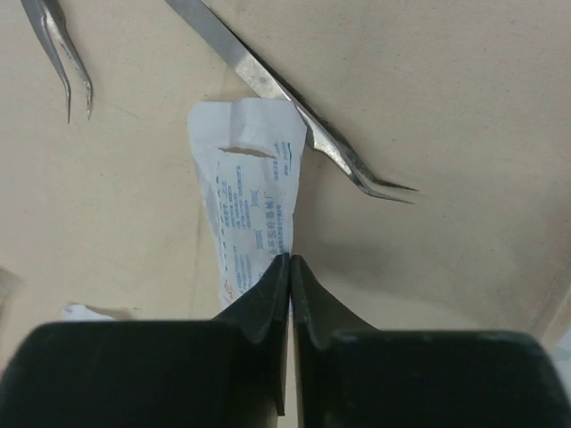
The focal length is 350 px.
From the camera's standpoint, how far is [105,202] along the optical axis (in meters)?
0.179

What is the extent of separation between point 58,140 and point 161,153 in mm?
58

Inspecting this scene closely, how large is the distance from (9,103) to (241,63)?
4.90 inches

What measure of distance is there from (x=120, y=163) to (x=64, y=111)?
0.114ft

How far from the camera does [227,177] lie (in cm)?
14.5

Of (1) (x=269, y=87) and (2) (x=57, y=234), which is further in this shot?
(2) (x=57, y=234)

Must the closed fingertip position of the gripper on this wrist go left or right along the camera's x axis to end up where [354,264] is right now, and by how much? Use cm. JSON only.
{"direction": "right", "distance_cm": 2.9}

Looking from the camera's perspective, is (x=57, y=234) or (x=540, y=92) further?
(x=57, y=234)

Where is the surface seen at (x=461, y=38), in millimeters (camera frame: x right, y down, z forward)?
(53, -57, 110)

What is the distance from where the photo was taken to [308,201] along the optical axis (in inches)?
5.82

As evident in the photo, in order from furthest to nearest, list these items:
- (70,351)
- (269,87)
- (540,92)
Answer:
(269,87) > (540,92) > (70,351)

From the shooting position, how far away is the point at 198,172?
0.152 meters

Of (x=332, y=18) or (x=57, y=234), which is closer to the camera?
(x=332, y=18)

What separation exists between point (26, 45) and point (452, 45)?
0.574ft

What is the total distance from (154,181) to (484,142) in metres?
0.139

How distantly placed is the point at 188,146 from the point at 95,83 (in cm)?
5.0

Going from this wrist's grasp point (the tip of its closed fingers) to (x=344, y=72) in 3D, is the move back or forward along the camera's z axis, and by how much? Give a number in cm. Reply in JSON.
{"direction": "back", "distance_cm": 2.6}

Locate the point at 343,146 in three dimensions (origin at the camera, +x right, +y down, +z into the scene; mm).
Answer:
(19, -28, 134)

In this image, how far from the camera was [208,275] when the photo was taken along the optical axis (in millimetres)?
180

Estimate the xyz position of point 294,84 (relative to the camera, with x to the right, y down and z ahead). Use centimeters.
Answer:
(0.1, -5.0, 12.9)

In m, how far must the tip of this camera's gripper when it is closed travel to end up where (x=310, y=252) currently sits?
0.013

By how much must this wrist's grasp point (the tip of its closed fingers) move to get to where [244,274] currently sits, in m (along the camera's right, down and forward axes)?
(-0.021, 0.007, 0.011)

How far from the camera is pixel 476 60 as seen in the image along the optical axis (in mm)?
111

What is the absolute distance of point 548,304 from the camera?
0.448ft

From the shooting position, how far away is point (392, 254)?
14.7 centimetres

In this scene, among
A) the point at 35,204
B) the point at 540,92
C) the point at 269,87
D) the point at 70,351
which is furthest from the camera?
the point at 35,204

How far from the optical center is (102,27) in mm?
140
